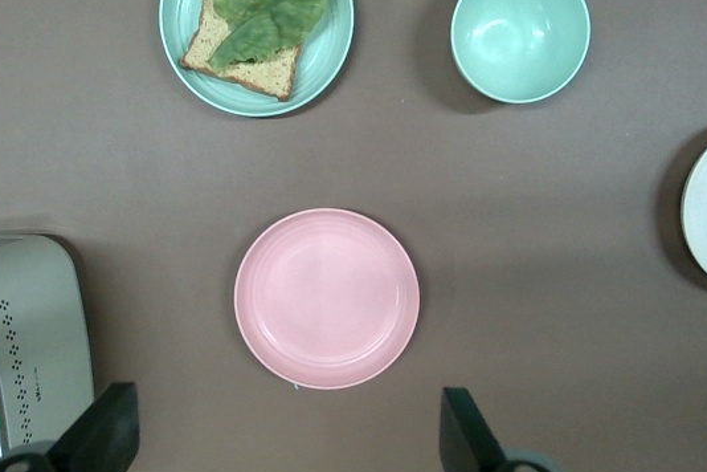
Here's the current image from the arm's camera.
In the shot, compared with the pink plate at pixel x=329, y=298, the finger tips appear lower.
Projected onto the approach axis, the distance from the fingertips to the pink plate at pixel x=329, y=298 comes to 0.401m.
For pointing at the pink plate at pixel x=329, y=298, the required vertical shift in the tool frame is down.
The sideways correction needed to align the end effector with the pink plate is 0.016m to the right.
